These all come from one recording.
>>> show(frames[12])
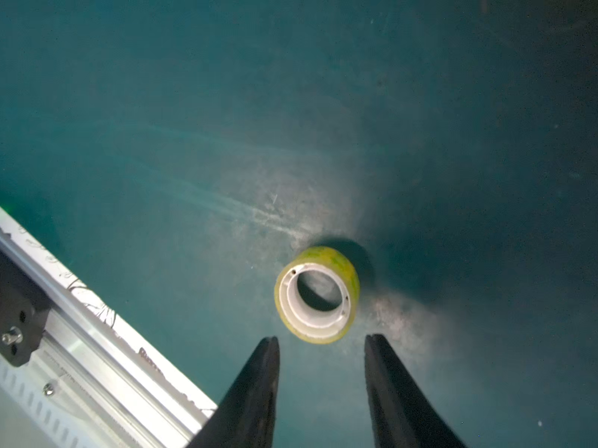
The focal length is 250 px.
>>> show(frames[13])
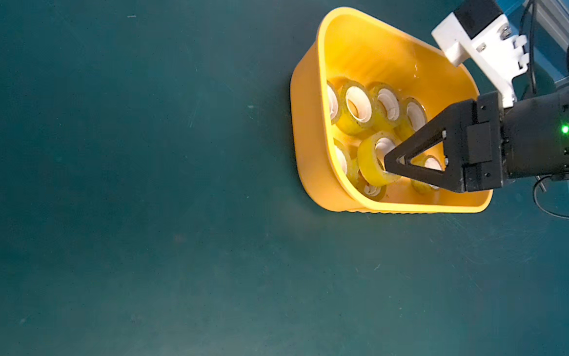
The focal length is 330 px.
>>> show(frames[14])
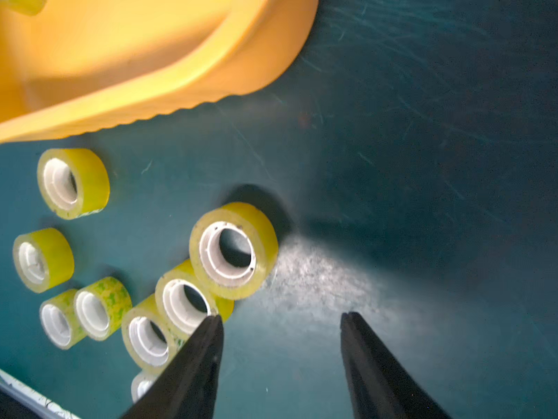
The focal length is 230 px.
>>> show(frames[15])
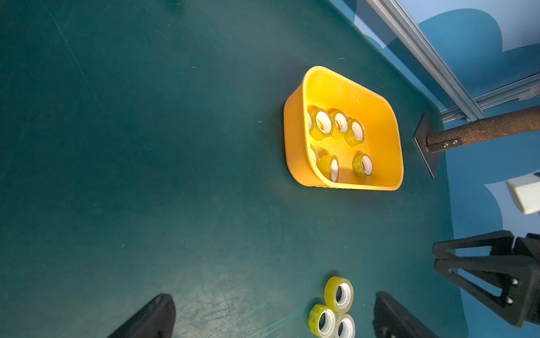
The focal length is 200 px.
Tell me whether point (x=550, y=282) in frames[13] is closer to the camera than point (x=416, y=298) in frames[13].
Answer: No
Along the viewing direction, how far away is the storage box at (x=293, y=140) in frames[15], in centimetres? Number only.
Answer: 27.7
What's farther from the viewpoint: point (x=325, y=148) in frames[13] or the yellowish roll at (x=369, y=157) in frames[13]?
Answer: yellowish roll at (x=369, y=157) in frames[13]
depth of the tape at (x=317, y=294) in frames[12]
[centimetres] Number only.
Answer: 13.7
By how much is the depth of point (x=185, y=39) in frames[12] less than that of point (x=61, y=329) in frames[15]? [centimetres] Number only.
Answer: 2.3
